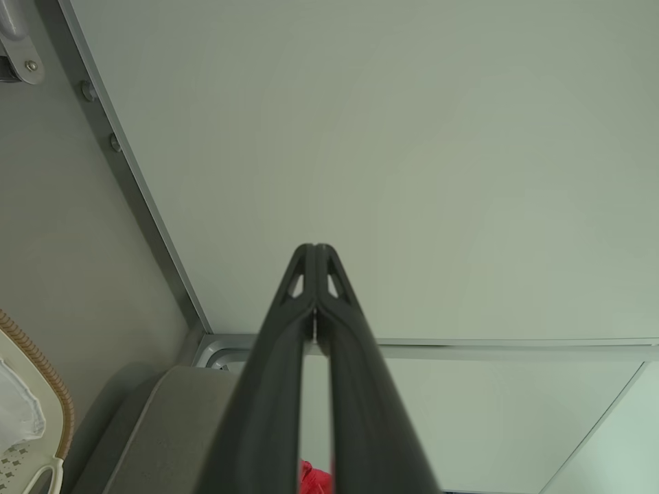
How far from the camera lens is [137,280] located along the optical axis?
70.8cm

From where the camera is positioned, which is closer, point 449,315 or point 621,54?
point 621,54

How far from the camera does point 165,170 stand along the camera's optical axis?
23.93 inches

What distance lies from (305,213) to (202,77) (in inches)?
11.55

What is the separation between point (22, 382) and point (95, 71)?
47.7 centimetres

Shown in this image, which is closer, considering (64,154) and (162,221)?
(64,154)

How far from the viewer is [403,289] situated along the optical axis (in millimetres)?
756

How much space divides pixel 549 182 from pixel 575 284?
10.05 inches

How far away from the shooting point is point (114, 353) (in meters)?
0.631

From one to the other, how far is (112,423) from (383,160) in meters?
0.710

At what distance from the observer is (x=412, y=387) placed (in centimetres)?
96.8

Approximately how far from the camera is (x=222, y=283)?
2.534 feet

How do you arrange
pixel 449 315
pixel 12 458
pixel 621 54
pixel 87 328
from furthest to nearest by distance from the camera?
pixel 449 315
pixel 87 328
pixel 621 54
pixel 12 458

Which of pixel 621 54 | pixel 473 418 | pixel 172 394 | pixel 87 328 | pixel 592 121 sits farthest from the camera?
pixel 473 418

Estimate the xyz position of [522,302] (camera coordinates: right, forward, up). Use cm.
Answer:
(41.5, 74.7, -12.0)

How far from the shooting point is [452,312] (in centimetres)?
78.6

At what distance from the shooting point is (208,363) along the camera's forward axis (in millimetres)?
911

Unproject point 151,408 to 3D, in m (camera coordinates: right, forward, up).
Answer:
(-0.332, 0.603, -0.304)

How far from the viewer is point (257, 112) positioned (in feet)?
1.766

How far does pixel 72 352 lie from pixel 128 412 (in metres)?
0.180

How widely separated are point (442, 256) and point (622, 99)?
1.204 ft

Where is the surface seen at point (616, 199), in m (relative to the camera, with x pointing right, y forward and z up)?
(0.486, 0.579, 0.081)

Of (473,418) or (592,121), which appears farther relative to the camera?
(473,418)
